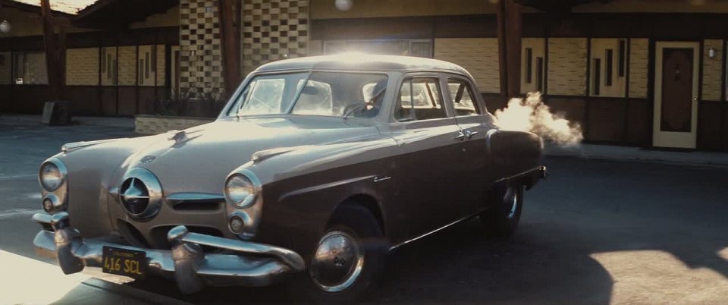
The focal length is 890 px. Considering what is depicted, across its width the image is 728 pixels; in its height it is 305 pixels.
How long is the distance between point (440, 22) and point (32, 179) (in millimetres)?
12285

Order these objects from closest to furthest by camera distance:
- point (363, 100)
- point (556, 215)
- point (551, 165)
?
point (363, 100) → point (556, 215) → point (551, 165)

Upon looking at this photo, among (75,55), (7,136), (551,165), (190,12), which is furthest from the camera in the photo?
(75,55)

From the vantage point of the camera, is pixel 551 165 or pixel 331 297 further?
pixel 551 165

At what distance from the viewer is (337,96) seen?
6.50 metres

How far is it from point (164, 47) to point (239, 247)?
25094 mm

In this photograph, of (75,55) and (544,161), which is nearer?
(544,161)

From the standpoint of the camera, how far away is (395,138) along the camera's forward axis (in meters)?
6.22

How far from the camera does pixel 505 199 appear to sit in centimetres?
822

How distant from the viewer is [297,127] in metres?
6.16

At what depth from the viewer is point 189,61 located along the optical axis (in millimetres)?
26344

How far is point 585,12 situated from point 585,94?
1.85m

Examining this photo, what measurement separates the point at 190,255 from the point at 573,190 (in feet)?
26.7

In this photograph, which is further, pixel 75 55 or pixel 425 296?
pixel 75 55

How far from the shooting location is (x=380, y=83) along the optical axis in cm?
654

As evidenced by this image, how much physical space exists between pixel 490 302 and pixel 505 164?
2.13 m

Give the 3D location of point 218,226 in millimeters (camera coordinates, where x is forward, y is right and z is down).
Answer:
(5043, -824, 417)

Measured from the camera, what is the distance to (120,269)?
203 inches

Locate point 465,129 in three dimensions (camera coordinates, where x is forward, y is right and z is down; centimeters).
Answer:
(719, 82, -19)

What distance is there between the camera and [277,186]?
196 inches

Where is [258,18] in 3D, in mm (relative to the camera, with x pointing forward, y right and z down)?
(25203, -2963, -3776)

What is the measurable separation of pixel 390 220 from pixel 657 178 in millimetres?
8707

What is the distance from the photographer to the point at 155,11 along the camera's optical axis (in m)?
28.7
